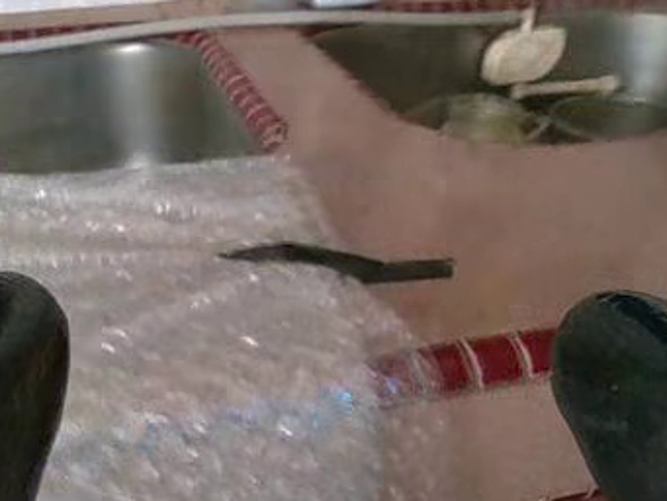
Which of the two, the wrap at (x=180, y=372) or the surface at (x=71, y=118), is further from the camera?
surface at (x=71, y=118)
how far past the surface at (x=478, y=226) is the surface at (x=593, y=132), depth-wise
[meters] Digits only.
0.396
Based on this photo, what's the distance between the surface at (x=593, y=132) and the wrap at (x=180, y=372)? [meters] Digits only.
0.595
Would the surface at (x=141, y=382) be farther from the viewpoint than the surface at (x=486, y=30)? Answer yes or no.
No
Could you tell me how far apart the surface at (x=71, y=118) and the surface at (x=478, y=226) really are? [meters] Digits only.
0.425
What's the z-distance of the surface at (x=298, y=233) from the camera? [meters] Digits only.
0.307
